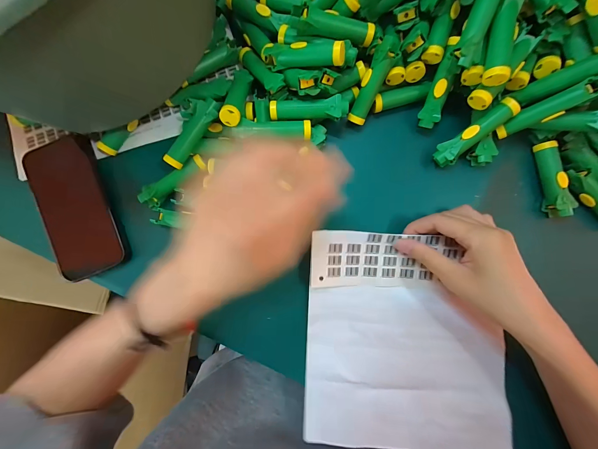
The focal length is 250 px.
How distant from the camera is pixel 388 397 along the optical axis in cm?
27.2

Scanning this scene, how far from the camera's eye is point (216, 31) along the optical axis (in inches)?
11.40

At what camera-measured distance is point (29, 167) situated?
0.295 meters

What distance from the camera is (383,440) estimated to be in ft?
0.872

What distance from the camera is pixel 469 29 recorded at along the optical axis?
0.736 feet

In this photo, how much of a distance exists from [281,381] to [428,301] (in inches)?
8.51

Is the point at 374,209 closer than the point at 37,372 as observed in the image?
No

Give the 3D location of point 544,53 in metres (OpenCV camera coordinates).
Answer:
(0.240, -0.167, 0.247)

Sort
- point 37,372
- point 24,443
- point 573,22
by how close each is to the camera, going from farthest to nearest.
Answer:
1. point 573,22
2. point 37,372
3. point 24,443

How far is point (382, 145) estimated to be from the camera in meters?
0.298

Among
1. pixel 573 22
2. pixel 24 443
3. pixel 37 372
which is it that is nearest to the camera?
pixel 24 443

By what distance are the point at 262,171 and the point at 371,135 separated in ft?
0.634

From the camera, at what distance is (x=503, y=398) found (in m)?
0.265

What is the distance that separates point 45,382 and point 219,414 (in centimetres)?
15.2

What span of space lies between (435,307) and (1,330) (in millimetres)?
789

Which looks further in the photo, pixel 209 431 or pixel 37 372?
pixel 209 431

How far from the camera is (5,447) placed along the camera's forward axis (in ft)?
0.576

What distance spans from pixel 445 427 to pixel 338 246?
0.717 feet

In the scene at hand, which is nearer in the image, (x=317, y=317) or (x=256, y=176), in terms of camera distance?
(x=256, y=176)

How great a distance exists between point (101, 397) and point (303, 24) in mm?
389

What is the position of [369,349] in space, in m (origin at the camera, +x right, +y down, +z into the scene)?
(0.077, 0.136, 0.274)

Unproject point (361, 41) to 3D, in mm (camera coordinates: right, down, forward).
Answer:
(63, -182, 251)

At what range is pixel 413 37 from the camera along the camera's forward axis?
23.8 centimetres
